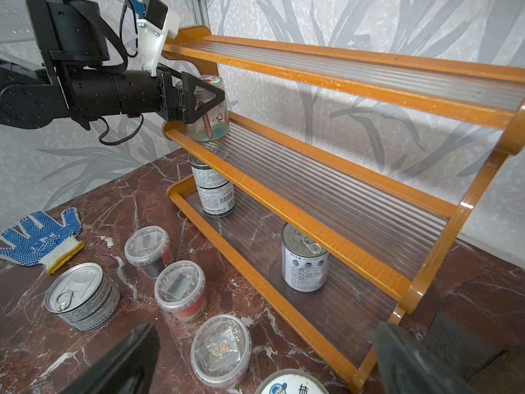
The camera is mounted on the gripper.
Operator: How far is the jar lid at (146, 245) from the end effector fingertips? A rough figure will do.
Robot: 359 millimetres
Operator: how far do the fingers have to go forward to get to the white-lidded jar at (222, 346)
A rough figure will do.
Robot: 109 millimetres
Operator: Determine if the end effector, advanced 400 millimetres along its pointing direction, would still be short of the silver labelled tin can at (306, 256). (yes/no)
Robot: No
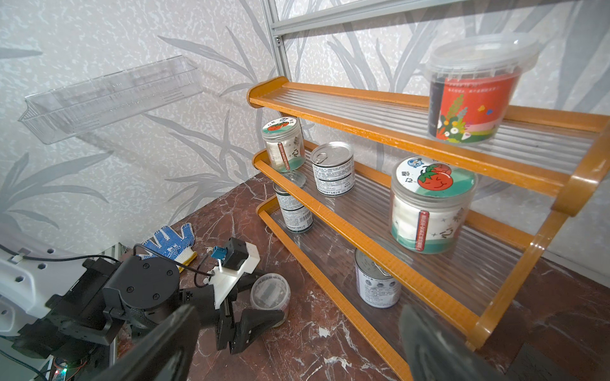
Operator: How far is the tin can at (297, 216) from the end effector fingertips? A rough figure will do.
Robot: 395 millimetres
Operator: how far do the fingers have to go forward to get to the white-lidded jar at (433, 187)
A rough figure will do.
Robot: 146 millimetres
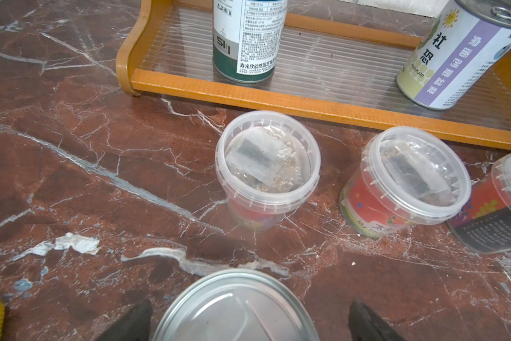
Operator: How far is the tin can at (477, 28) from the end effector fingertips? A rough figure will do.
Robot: 299 millimetres
